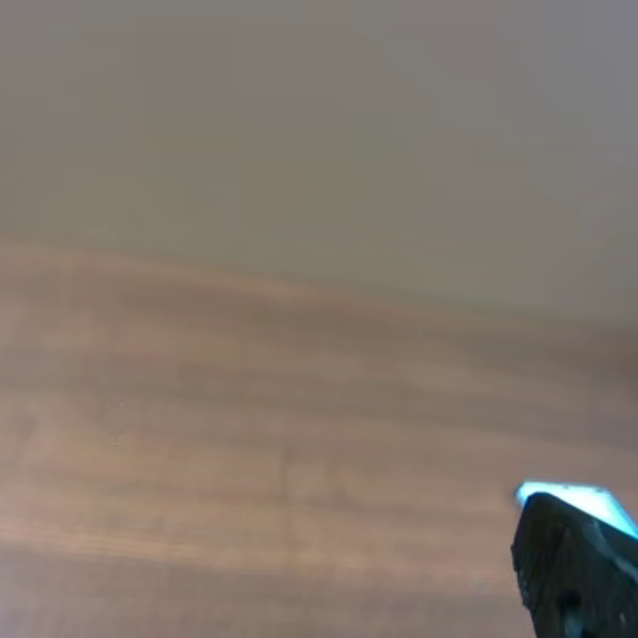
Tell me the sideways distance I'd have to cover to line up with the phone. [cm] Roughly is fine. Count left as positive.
-25

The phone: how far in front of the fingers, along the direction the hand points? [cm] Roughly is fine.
23

